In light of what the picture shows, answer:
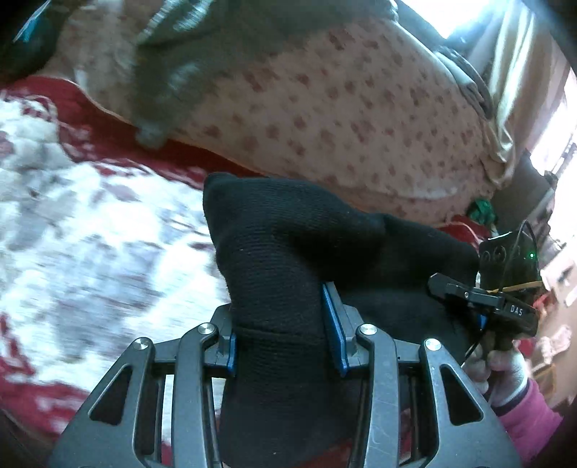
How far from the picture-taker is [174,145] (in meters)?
0.351

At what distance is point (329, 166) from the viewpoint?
0.450 metres

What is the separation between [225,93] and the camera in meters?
0.353

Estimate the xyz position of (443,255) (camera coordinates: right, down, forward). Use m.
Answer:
(0.140, 0.017, 0.161)

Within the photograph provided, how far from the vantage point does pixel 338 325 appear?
0.275 ft

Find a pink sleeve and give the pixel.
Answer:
[530,418]

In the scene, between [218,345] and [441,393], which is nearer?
[441,393]

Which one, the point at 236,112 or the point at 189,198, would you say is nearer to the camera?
the point at 189,198

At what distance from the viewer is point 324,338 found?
8.8cm

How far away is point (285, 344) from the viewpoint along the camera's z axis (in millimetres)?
78

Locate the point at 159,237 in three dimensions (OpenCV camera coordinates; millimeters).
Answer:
(-136, 1, 213)

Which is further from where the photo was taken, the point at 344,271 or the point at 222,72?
the point at 222,72

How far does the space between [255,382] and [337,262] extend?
0.074m

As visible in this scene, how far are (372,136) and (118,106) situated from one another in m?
0.568

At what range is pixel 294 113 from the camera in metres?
0.401

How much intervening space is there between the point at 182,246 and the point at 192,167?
0.184 m

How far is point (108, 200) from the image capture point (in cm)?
21.8
